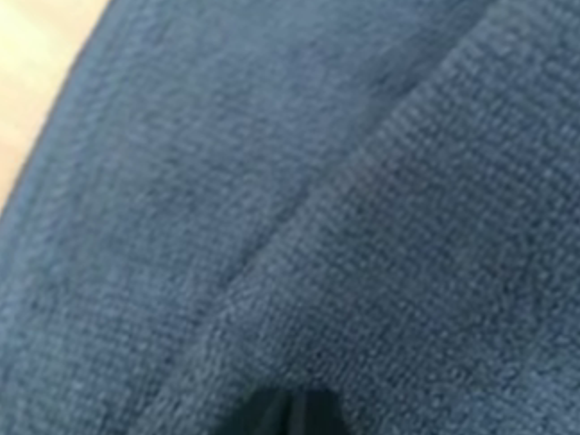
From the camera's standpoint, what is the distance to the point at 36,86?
0.442ft

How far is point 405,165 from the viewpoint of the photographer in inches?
4.66

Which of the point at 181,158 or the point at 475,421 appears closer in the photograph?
the point at 475,421

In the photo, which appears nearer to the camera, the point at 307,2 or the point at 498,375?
the point at 498,375

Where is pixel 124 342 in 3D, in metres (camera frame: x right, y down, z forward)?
(-0.029, 0.023, 0.129)

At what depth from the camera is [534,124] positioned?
0.11 meters

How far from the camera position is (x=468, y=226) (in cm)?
11.5

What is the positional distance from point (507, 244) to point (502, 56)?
3.1 centimetres

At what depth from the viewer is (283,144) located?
0.13m

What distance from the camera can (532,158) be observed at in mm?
111

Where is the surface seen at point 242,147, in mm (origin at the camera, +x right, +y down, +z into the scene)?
(-8, -13, 132)

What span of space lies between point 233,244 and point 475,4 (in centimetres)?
6.4

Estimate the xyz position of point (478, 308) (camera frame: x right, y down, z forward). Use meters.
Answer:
(0.032, 0.015, 0.114)

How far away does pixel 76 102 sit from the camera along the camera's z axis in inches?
5.41

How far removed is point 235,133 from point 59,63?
0.114 ft

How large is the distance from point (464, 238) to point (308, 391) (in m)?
0.04

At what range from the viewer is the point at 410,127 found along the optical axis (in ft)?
0.39

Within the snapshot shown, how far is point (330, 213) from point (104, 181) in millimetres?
45

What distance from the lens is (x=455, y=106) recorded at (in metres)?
0.12

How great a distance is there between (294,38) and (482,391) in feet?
0.24
